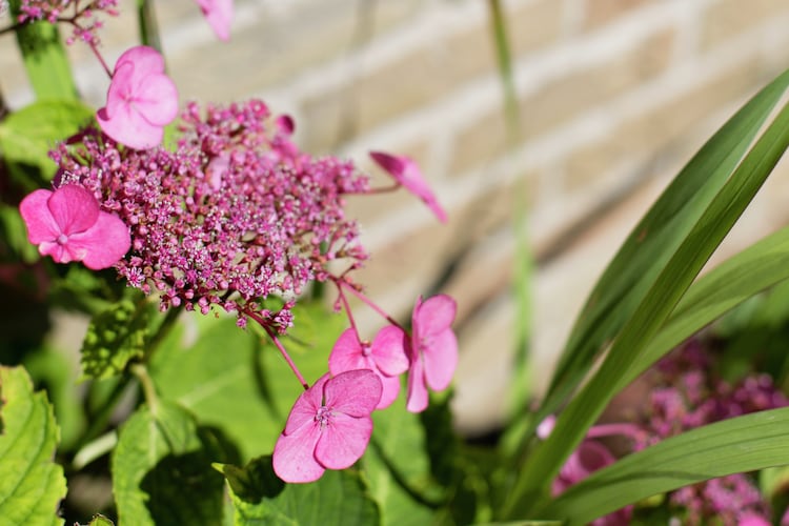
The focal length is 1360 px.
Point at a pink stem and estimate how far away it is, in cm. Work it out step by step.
Position in the image: (279, 346)
Edges: (250, 310), (308, 388)
Apparent span = √((308 − 250)² + (388 − 310)²) = 97 px
Real span ≈ 2.4 cm
Distance from the camera = focal length × real span ÷ apparent span = 1360 × 2.4 ÷ 97 = 33.6 cm
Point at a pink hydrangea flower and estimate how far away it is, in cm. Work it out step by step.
Position in the image: (431, 349)
Edges: (422, 410), (440, 295)
Apparent span = √((440 − 422)² + (410 − 295)²) = 116 px
Real span ≈ 3.2 cm
Distance from the camera = focal length × real span ÷ apparent span = 1360 × 3.2 ÷ 116 = 37.5 cm
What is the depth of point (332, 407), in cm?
33.2
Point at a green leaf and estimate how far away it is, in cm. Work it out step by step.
Position in the image: (243, 373)
Edges: (157, 388), (327, 357)
Apparent span = √((327 − 157)² + (388 − 357)²) = 173 px
Real span ≈ 5.9 cm
Distance from the camera = focal length × real span ÷ apparent span = 1360 × 5.9 ÷ 173 = 46.4 cm
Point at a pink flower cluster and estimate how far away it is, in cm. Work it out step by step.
Position in the image: (239, 241)
Edges: (28, 5), (424, 405)
Apparent span = √((424 − 28)² + (405 − 5)²) = 563 px
Real span ≈ 14.0 cm
Distance from the camera = focal length × real span ÷ apparent span = 1360 × 14.0 ÷ 563 = 33.8 cm
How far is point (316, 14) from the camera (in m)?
0.60
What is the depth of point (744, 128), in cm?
36.0
